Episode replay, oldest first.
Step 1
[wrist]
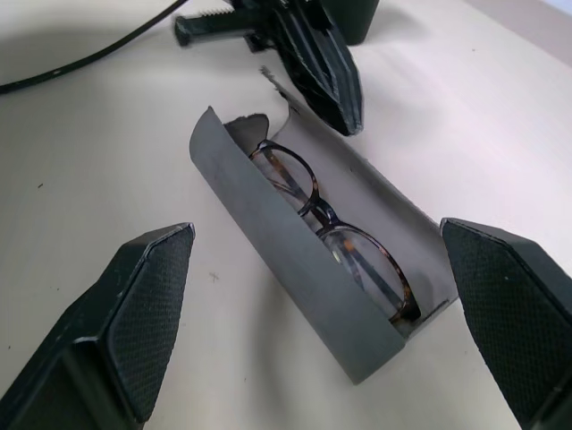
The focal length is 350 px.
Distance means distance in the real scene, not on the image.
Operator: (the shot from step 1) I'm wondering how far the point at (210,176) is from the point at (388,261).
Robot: around 4.4in
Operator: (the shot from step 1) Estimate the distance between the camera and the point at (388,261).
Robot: around 7.9in
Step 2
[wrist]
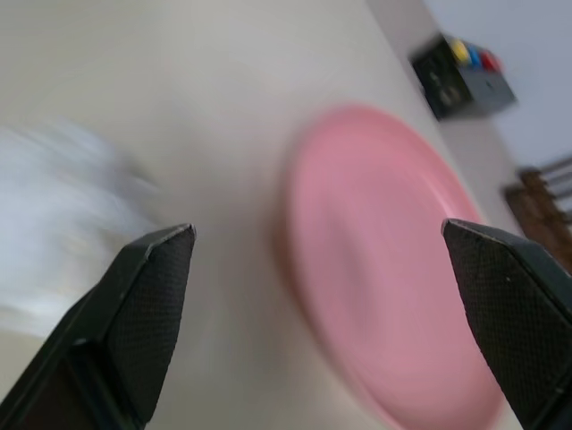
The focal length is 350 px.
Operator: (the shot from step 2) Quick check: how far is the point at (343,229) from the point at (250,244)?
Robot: around 2.7in
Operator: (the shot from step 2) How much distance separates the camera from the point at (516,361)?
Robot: around 2.7in
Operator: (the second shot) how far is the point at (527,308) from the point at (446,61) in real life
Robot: around 16.5in
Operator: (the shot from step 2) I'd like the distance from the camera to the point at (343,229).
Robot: around 8.5in
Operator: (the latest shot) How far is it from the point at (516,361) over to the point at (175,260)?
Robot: around 3.0in
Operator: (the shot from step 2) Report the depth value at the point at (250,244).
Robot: around 6.7in
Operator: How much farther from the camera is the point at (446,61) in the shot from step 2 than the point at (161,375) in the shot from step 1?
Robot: 13.0in
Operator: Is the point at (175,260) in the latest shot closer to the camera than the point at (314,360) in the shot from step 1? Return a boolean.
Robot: true
